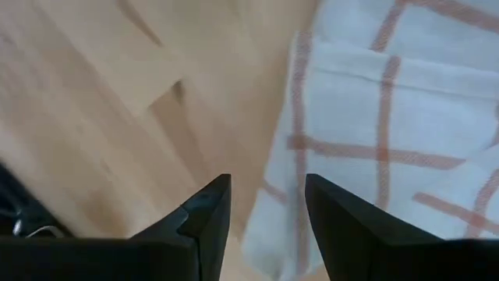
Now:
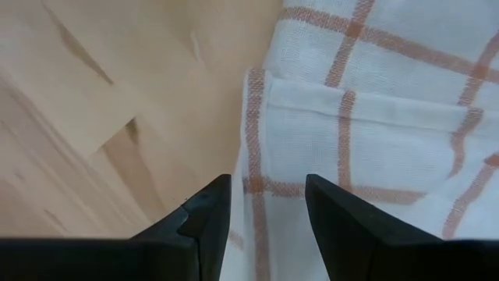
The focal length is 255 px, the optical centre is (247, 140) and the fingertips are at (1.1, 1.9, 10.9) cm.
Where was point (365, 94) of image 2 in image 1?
[410, 60]
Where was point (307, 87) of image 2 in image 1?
[353, 52]
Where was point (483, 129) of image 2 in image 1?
out of view
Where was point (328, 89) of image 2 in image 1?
[373, 54]
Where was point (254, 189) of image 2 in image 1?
[297, 146]
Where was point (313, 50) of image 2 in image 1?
[361, 13]
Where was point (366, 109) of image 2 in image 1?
[410, 76]
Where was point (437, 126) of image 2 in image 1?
[482, 94]
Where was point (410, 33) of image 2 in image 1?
out of view
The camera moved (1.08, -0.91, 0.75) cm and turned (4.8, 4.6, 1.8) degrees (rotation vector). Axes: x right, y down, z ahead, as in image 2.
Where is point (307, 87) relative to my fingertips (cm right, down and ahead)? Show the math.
In image 1: (353, 52)
Lens distortion: small
Without the rotation = (353, 52) rotated by (-4.8, -4.6, -1.8) degrees = (325, 75)
Shift in x = 325 − 307 = 18 px
Pixels from centre = 325 − 247 = 78 px
Depth = (focal length × move right − pixels from centre × move ahead) / shift = (255 × 1.08 − 78 × 0.75) / 18 = (275.4 − 58.5) / 18 = 216.9 / 18 = 12.1 cm
Right of the camera = (x − centre x) × depth / focal length = (307 − 247) × 12.1 / 255 = 2.8 cm
Down from the camera = (y − centre y) × depth / focal length = (87 − 140) × 12.1 / 255 = -2.5 cm
Offset = (right, down, depth) − fingertips = (2.8, -2.5, 12.1) − (1.1, 1.9, 10.9) = (1.7, -4.4, 1.2) cm
Would the fingertips close on that exact spot? no
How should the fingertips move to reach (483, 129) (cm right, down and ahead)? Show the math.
In image 1: out of view, so can't triangulate
Depth by eye ≈ 13.3 cm
Right of the camera ≈ 12.5 cm
Down from the camera ≈ -0.6 cm
Offset = (right, down, depth) − fingertips = (12.5, -0.6, 13.3) − (1.1, 1.9, 10.9) = (11.4, -2.5, 2.4) cm
Would the fingertips close on that exact spot? no
